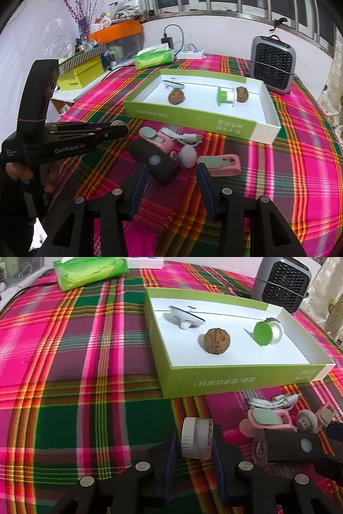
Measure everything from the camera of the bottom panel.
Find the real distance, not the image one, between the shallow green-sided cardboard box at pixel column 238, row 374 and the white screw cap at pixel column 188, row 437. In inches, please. 2.7
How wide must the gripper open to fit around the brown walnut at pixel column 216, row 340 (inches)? 1.1
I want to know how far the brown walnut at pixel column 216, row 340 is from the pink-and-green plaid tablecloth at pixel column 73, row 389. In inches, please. 5.6
